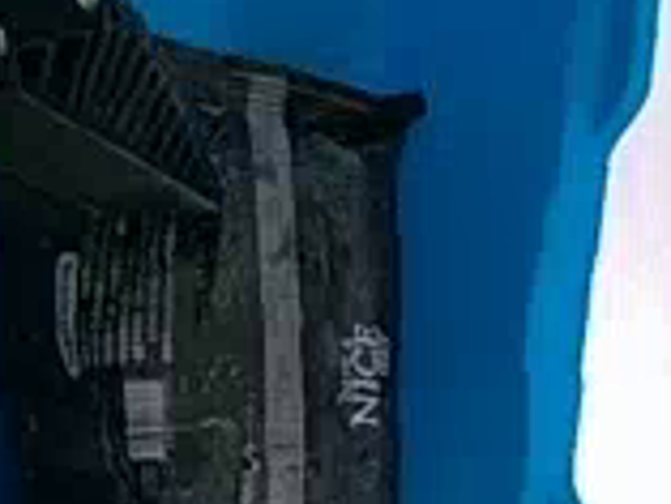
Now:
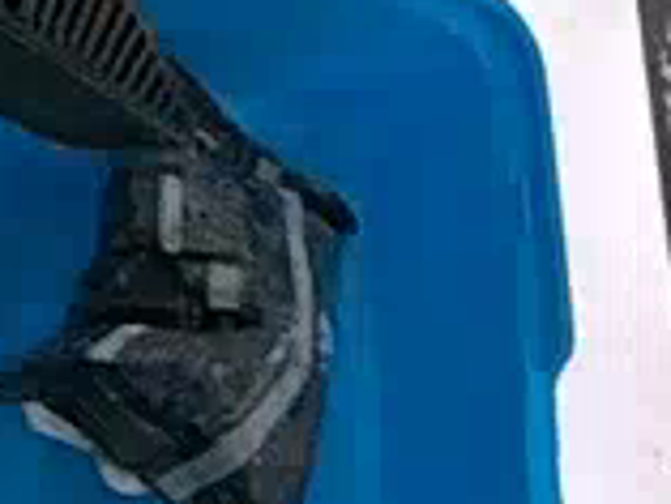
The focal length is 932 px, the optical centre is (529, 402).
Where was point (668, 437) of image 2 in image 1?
out of view
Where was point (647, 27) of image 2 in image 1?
out of view
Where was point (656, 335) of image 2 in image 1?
out of view
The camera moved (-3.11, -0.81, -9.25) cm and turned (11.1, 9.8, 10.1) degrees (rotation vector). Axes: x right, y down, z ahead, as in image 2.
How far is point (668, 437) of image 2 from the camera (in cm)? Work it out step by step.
Match in image 1: out of view, so can't triangulate
Depth by eye ≈ 45.4 cm
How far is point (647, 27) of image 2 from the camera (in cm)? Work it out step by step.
Match in image 1: out of view, so can't triangulate
Depth by eye ≈ 201.4 cm
